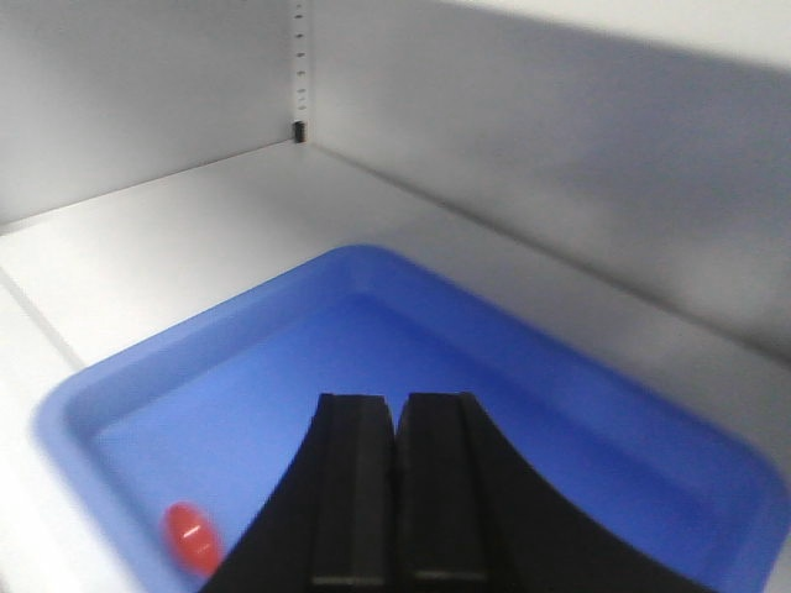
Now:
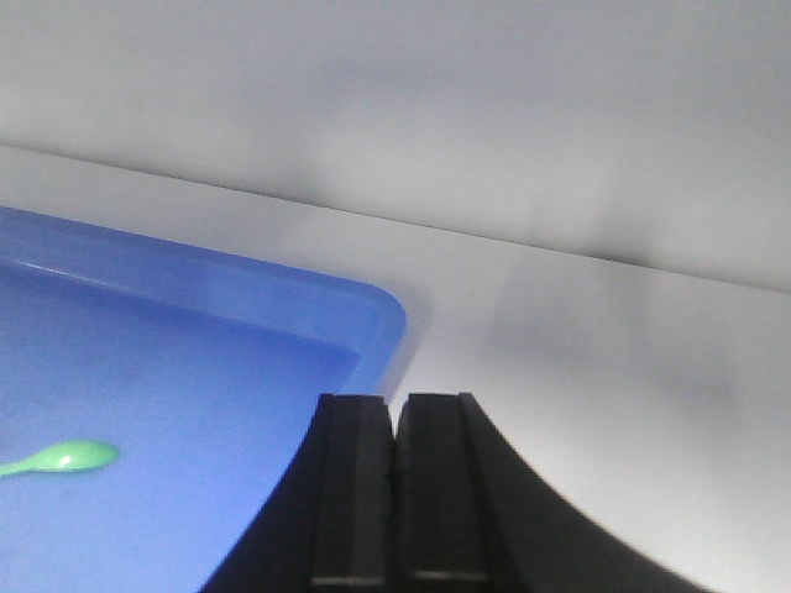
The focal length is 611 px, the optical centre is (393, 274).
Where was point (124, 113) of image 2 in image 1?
[487, 174]
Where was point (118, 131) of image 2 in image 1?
[475, 187]
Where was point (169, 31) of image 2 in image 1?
[562, 117]
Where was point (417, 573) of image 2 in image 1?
on the gripper
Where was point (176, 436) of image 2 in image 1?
hidden
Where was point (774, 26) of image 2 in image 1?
out of view
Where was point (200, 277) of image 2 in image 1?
[569, 376]
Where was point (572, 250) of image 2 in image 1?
out of view
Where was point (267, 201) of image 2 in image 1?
[607, 289]
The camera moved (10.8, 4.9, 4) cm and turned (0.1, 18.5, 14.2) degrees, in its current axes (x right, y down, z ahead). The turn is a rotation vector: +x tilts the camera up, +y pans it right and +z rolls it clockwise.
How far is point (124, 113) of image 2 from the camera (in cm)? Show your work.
Match in image 1: (487, 174)
Lens distortion: small
Without the rotation = (487, 174) rotated by (-0.1, -18.5, -14.2) degrees = (262, 179)
Parallax in x = 262 - 124 = 138 px
Pixels from centre = 262 - 393 = -131 px
Depth = (focal length · move right - pixels from centre · move ahead) / parallax = (611 · 10.8 - (-131) · 4) / 138 = (6598.8 - (-524)) / 138 = 7122.8 / 138 = 51.6 cm
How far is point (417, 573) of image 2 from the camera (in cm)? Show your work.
Match in image 1: it moves with the camera, so can't triangulate
Depth ≈ 7.5 cm
